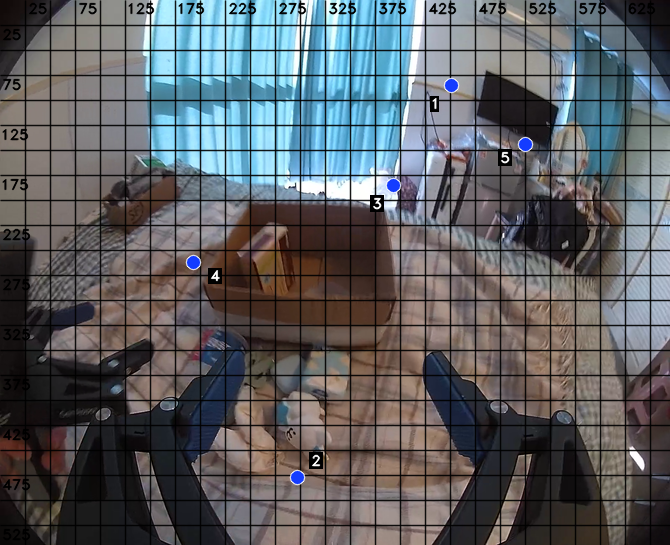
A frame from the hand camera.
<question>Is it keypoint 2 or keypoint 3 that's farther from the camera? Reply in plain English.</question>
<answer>Keypoint 3 is more distant.</answer>
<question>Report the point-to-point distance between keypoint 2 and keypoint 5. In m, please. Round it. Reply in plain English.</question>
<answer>roughly 2.5 m</answer>
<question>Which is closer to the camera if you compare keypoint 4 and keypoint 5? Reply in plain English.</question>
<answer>That would be keypoint 4.</answer>
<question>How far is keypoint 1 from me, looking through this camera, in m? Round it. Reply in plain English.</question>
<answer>Around 1.4 m.</answer>
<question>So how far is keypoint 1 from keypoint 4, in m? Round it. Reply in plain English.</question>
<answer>About 2.2 m apart.</answer>
